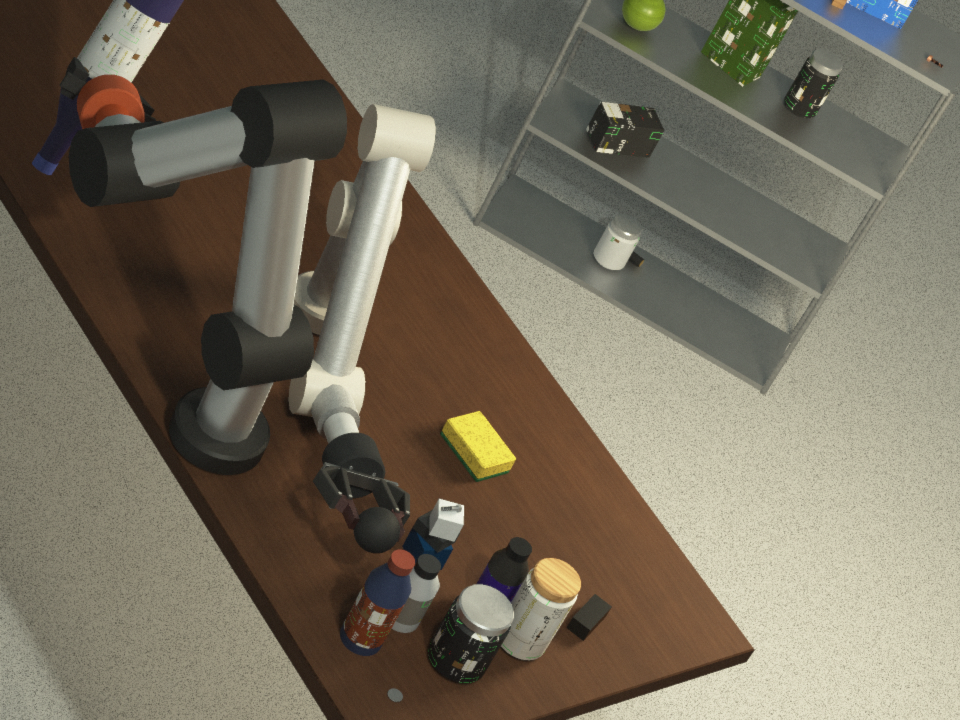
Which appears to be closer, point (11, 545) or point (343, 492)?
point (343, 492)

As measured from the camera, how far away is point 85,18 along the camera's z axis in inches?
153.60

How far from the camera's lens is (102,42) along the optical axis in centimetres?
346.1

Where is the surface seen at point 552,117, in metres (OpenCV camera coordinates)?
(0.132, -0.442, 4.874)

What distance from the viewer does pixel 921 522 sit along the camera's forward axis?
15.975 feet

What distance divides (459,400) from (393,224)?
0.302 metres

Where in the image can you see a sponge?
(477, 446)

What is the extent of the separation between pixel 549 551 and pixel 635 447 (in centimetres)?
126.0

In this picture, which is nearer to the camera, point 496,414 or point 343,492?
point 343,492

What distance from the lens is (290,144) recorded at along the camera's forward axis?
3.117 m

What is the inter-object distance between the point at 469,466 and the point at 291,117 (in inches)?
24.62

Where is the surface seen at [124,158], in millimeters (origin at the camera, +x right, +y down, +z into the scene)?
(-425, -241, 3197)

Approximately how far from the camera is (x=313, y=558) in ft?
10.879

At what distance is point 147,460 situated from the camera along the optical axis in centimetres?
426.5

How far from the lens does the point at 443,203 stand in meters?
5.007

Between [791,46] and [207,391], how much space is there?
2.806 m

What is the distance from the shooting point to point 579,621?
11.082 ft

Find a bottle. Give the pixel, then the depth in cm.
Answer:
(378,605), 317.3 cm

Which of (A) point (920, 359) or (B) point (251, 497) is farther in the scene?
(A) point (920, 359)
